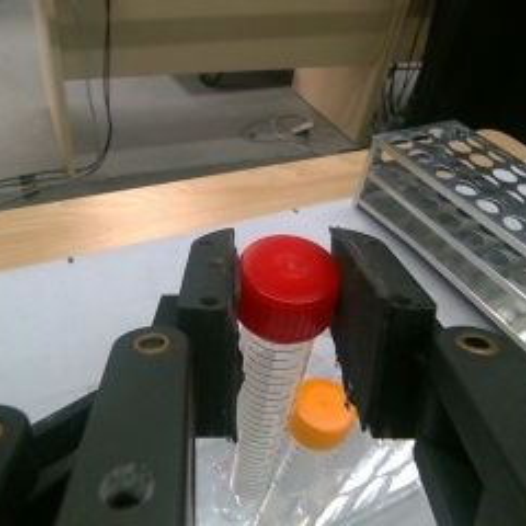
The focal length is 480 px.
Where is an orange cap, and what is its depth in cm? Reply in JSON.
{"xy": [323, 419], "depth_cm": 14.7}
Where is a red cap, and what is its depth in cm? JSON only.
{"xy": [290, 279], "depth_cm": 9.8}
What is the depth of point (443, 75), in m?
1.347
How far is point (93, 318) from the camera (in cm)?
31.9
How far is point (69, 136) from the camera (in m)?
1.578
